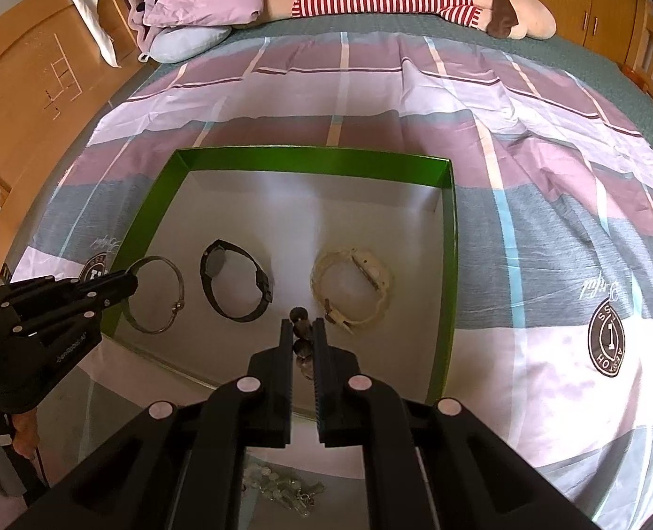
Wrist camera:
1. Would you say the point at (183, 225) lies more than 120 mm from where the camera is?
yes
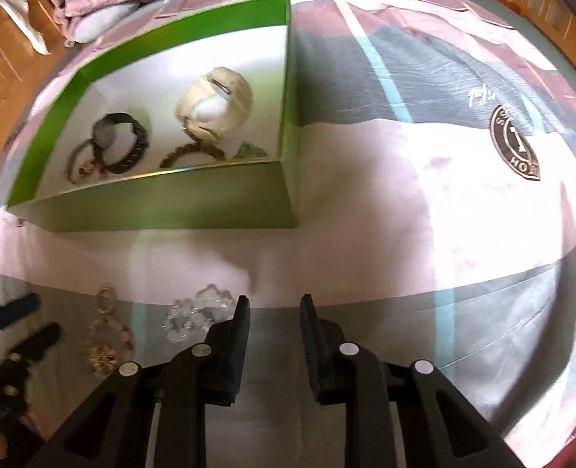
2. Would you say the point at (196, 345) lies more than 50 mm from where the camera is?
yes
